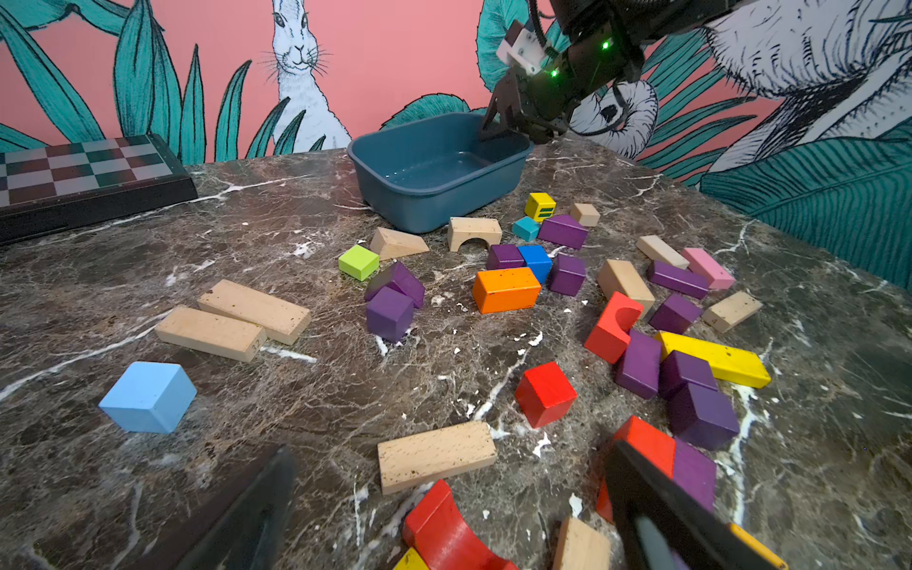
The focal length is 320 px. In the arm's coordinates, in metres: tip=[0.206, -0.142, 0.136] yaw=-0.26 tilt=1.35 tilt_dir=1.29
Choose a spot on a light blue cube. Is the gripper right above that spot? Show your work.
Light blue cube: pixel (147, 402)
Where the gripper would land: (421, 553)
Gap right in the picture ~ -0.166 m
Gap up in the picture ~ 0.058 m
Picture right, in the arm's axes = (cos(yaw), sin(yaw)) = (cos(-0.26), sin(-0.26)) = (0.966, -0.257)
Picture up, in the arm's axes = (-sin(yaw), cos(yaw)) = (0.257, 0.966)
Move = gap right * picture right + gap up * picture up = -0.166 * (0.966, -0.257) + 0.058 * (0.257, 0.966) = (-0.145, 0.099) m
New position = tip + move = (0.206, -0.142) + (-0.145, 0.099) = (0.061, -0.043) m
Distance to move = sqrt((-0.145)**2 + 0.099**2) = 0.176 m
Lined up (within 0.02 m)? 0.176 >= 0.02, so no
